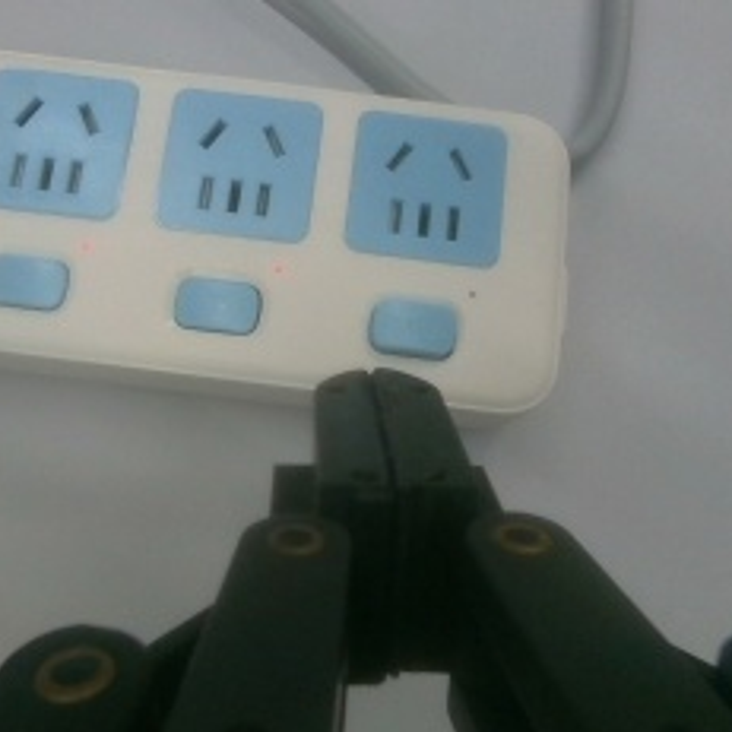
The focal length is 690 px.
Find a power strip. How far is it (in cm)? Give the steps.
Location: (182, 207)
Opposite edges: (169, 385), (207, 76)
Apparent span = sqrt((207 - 169)**2 + (385 - 76)**2) = 311 px
Actual span ~ 7.2 cm
Distance = focal length * actual span / apparent span = 690 * 7.2 / 311 = 16.0 cm
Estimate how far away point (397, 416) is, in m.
0.095
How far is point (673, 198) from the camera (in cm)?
19.0
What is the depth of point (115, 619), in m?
0.167
